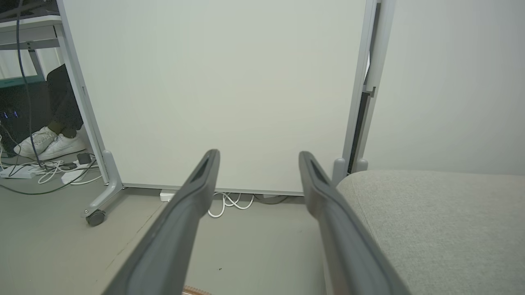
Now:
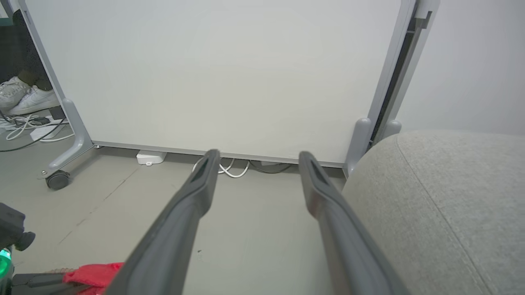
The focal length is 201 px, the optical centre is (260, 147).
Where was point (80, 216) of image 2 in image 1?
[118, 247]
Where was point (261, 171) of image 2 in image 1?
[264, 202]
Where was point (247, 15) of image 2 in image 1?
[251, 93]
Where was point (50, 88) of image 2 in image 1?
[74, 136]
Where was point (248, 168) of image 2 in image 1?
[253, 200]
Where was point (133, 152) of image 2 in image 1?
[156, 191]
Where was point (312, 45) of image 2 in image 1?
[297, 110]
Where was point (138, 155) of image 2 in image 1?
[161, 194]
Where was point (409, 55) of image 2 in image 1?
[365, 114]
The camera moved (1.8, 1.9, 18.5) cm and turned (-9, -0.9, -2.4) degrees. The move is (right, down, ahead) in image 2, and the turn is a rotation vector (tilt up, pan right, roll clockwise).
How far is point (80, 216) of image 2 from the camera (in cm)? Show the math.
Match in image 1: (118, 247)
Lens distortion: too large to triangulate
Depth by eye ≈ 55.8 cm
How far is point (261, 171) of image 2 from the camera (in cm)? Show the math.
Match in image 1: (264, 202)
Lens distortion: small
With the camera's turn undone = (264, 202) rotated by (9, 0.9, 2.4) degrees = (265, 169)
Disparity in x = 265 - 261 = 4 px, too small to triangulate
Depth by eye ≈ 73.6 cm
